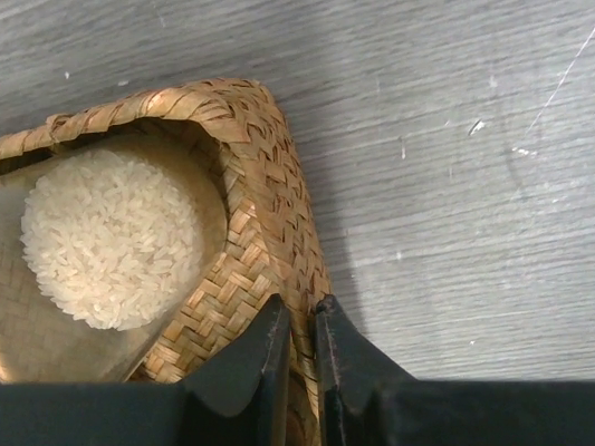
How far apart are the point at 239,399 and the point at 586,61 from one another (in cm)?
15.0

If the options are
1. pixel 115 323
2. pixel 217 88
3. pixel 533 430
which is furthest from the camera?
pixel 115 323

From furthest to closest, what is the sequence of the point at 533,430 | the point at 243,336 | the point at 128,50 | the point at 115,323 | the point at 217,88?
1. the point at 128,50
2. the point at 115,323
3. the point at 217,88
4. the point at 243,336
5. the point at 533,430

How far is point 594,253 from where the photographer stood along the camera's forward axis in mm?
171

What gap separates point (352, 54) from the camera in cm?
16.2

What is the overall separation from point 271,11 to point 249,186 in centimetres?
7.3

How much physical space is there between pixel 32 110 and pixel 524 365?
0.719 feet

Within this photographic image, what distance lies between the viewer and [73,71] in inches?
7.12

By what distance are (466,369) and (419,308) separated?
3.6 centimetres

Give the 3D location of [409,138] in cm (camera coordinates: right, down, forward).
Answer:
(3.9, -2.9, 16.9)

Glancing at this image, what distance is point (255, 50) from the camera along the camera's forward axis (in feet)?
0.549

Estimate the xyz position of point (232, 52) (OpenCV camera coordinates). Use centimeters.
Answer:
(-2.2, -5.8, 16.9)

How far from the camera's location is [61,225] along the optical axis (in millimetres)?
143

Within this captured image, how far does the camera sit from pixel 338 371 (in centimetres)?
8.4

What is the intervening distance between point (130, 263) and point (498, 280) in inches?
5.21

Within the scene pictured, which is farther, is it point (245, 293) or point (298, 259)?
point (245, 293)

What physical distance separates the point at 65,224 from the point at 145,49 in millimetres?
70

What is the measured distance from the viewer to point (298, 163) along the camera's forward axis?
0.166m

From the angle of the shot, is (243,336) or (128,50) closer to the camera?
(243,336)

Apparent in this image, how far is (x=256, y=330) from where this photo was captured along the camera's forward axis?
10.9cm

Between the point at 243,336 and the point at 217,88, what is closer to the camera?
the point at 243,336

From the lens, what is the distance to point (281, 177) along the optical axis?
0.467 ft

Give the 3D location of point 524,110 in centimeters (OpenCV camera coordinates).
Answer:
(7.5, -3.7, 15.9)
